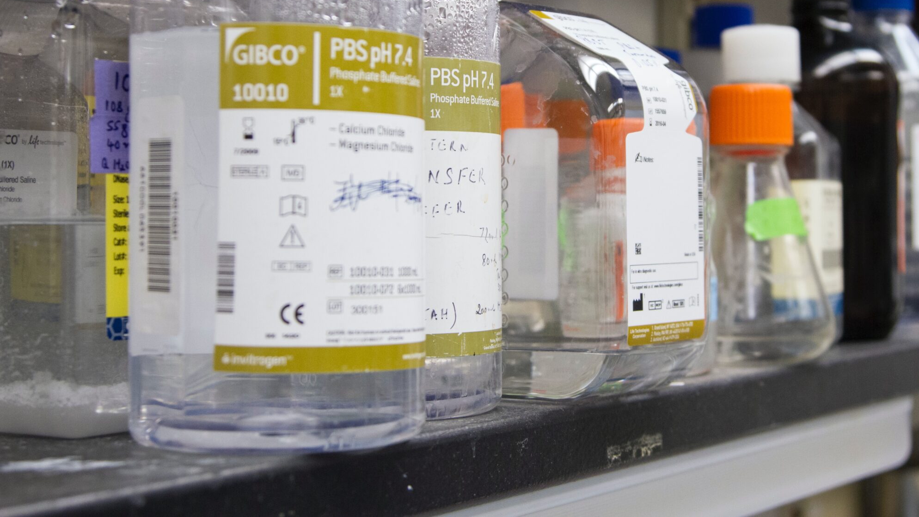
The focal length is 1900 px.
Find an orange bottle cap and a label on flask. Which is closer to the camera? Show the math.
Orange bottle cap: pixel (751, 113), depth ≈ 89.0 cm
Label on flask: pixel (318, 201), depth ≈ 61.9 cm
Depths: 61.9 < 89.0
Closer to the camera: label on flask
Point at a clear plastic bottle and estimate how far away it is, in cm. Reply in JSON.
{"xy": [277, 142], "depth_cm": 61.8}
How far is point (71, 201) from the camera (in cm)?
68.8
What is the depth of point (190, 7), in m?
0.657
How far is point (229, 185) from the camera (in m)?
0.619
